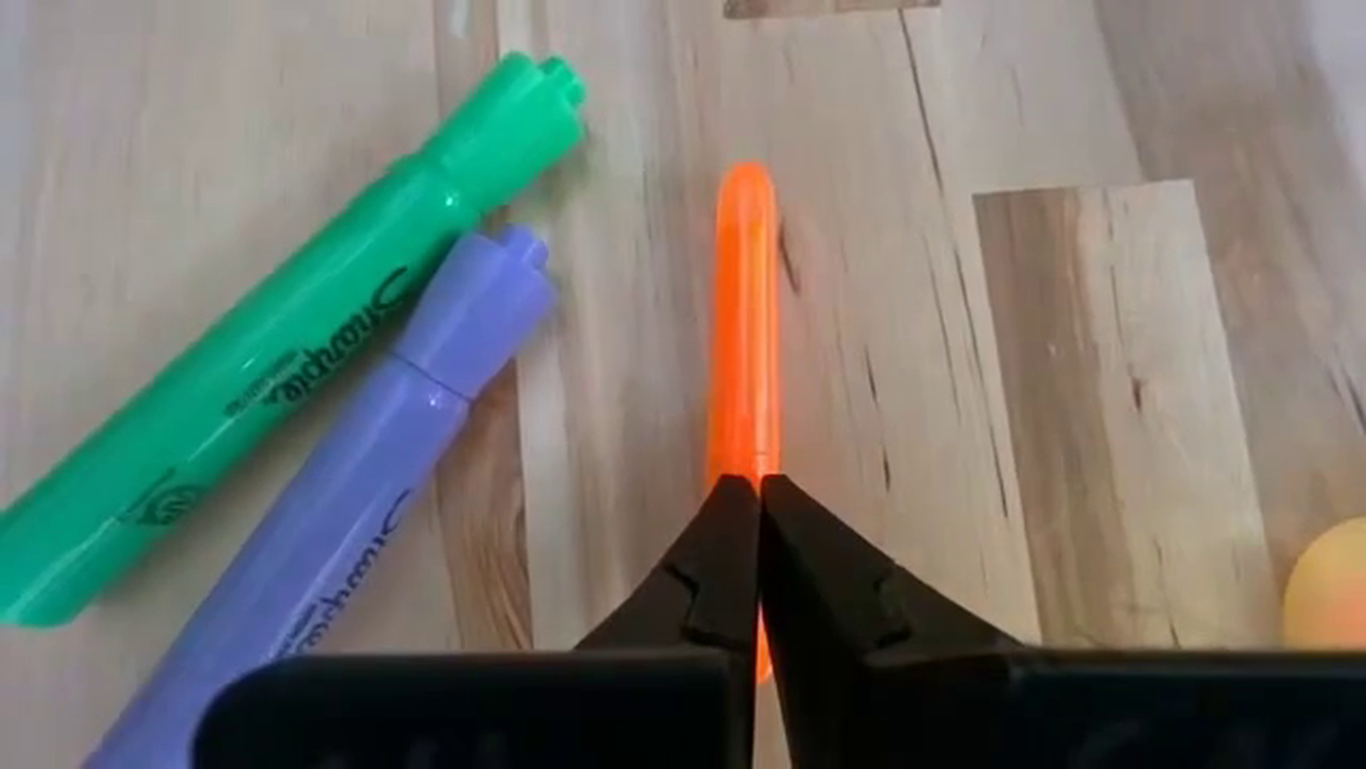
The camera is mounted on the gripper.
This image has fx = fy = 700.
- If a pointer landed on the orange marker @ <748, 394> when it was meant for the green marker @ <144, 468>, which direction would correct it, right or left?
- Left.
- Would cropping away the left half of this picture keep the purple marker @ <287, 586> in view?
- No.
- Swinging the camera left or right: which one points it more at the purple marker @ <287, 586>?
- Left.
- If this photo were mirrored horizontally, would the orange marker @ <748, 394> appear to the right or left of the green marker @ <144, 468>?
- Left.
